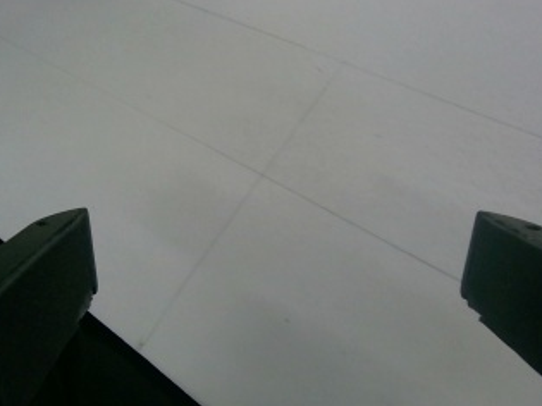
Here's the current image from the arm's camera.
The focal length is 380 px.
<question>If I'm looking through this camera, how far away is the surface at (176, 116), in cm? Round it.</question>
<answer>I'd say 23 cm.</answer>
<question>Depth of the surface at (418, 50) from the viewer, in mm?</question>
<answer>I'd estimate 236 mm.</answer>
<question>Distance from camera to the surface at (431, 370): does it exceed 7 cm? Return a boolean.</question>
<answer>true</answer>
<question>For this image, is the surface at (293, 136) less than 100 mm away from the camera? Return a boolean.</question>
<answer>false</answer>
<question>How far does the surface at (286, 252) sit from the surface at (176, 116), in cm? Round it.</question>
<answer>Estimated: 11 cm.</answer>
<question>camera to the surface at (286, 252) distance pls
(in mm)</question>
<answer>Roughly 189 mm from the viewpoint.</answer>
